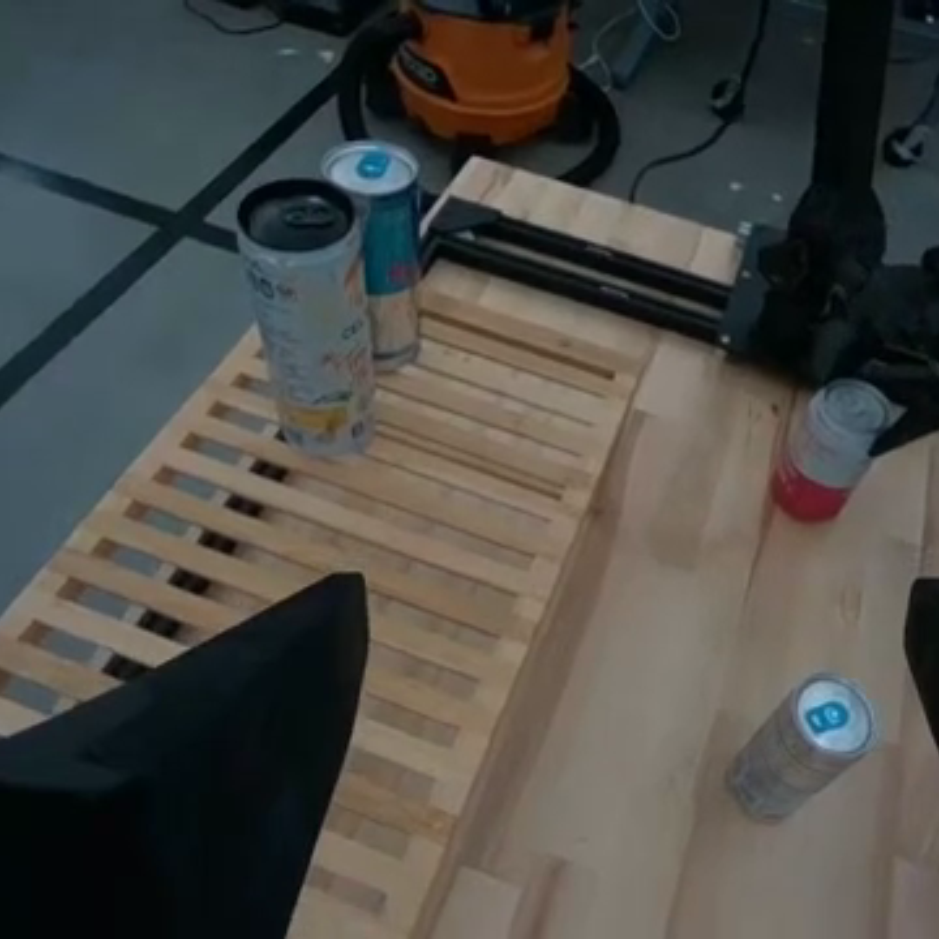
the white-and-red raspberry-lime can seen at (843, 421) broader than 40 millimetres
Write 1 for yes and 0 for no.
1

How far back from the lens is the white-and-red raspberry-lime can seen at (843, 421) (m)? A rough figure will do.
approx. 0.66 metres

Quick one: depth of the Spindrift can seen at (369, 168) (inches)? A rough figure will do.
approx. 18 inches

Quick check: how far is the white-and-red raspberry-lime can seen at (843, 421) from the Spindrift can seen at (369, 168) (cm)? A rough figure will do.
approx. 40 centimetres

